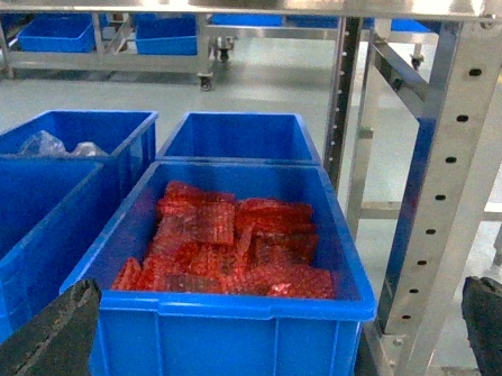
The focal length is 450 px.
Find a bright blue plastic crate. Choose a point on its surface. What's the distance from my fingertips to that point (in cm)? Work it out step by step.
Where the fingertips would meet: pixel (278, 299), depth ≈ 10.1 cm
Bright blue plastic crate: pixel (164, 346), depth ≈ 52.2 cm
Ahead = object depth - fingertip depth = 52.2 - 10.1 = 42.1 cm
Right of the fingertips ≈ -9.4 cm
Down from the fingertips ≈ 15.0 cm
Straight-line distance = sqrt(ahead^2 + right^2 + down^2) = sqrt(42.1^2 + (-9.4)^2 + 15.0^2) = 45.7 cm
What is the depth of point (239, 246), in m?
0.769
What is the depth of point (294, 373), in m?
0.534
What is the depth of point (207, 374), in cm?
54.0
